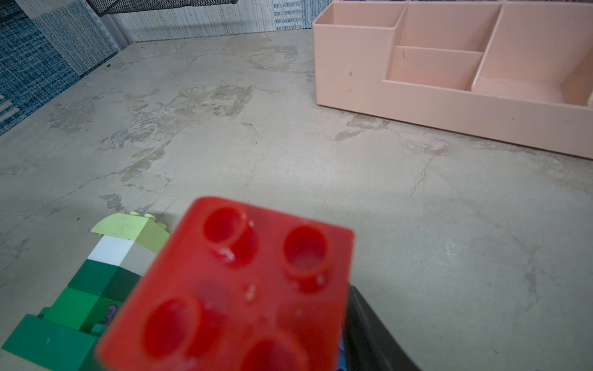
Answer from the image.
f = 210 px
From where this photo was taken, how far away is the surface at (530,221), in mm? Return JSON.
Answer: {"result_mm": 169}
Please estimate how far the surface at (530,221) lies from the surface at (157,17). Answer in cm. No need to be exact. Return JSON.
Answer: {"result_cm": 77}
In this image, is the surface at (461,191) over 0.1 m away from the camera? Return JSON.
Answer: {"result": true}
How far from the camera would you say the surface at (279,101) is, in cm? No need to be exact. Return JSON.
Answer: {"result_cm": 32}
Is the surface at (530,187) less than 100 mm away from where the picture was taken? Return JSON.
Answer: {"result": false}
